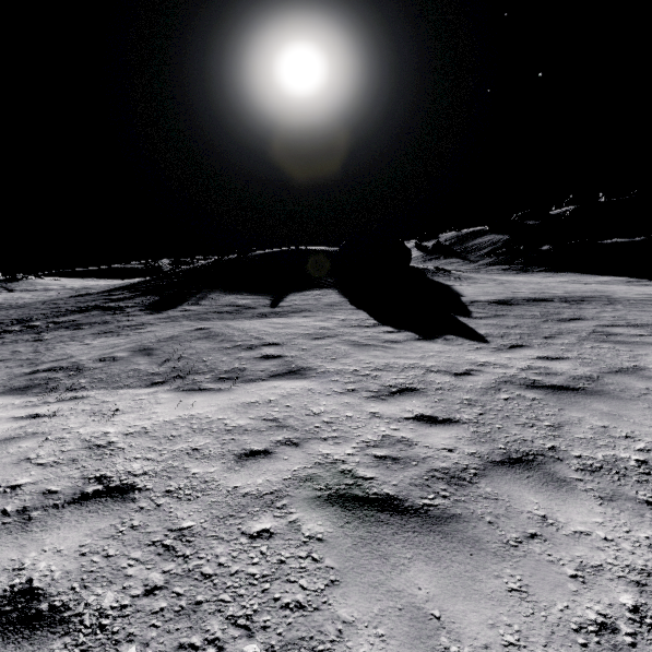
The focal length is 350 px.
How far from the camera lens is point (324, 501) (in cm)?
303

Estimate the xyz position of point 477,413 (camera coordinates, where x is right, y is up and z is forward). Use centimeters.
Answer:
(207, -119, 483)

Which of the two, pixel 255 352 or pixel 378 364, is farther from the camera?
pixel 255 352

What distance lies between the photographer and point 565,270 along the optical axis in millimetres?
46972

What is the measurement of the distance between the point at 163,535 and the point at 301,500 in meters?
1.09

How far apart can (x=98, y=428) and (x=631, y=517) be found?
5.53m

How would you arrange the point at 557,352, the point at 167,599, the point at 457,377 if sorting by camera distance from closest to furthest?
1. the point at 167,599
2. the point at 457,377
3. the point at 557,352

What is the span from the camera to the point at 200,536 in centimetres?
263

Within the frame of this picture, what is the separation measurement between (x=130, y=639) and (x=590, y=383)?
6579 millimetres

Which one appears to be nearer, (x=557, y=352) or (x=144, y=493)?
(x=144, y=493)

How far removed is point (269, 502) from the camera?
3.00 metres

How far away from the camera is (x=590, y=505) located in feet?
9.99

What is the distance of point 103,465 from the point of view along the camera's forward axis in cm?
349

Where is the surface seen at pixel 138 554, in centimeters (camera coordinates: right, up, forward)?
(-131, -159, 246)

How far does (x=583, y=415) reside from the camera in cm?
468

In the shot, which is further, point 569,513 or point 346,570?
point 569,513

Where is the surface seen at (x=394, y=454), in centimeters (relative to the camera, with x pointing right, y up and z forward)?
(73, -138, 378)

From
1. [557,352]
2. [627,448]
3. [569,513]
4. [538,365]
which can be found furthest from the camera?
[557,352]

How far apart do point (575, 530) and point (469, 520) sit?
78 centimetres

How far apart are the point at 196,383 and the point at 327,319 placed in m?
6.61

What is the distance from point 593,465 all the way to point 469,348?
479cm

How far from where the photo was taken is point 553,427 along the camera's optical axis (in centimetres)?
440

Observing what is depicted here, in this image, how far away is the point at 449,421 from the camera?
4632mm
